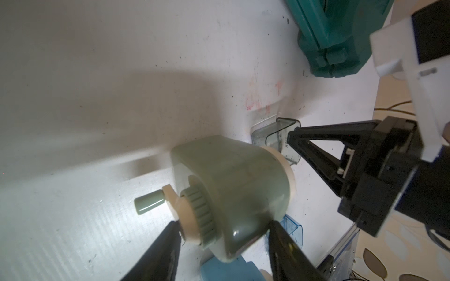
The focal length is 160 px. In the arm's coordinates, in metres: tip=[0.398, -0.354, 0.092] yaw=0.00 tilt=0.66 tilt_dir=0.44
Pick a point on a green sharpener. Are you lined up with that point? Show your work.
Green sharpener: pixel (231, 170)
Going straight down, the gripper lands at: (224, 229)
Gap right in the image ≈ 0.006 m
Gap up in the image ≈ 0.034 m
Image right, in the arm's axes = (cos(yaw), sin(yaw)) = (cos(0.00), sin(0.00)) = (1.000, 0.000)
Image up, in the arm's axes = (-sin(yaw), cos(yaw)) = (0.000, 1.000)
Move = gap right * image right + gap up * image up = 0.006 * (1.000, 0.000) + 0.034 * (0.000, 1.000) = (0.006, 0.034) m
Target = tip + move = (0.398, -0.354) + (0.006, 0.034) = (0.404, -0.320) m
Length of the move = sqrt(0.006^2 + 0.034^2) = 0.035 m
Lined up (within 0.02 m)? 0.035 >= 0.02, so no
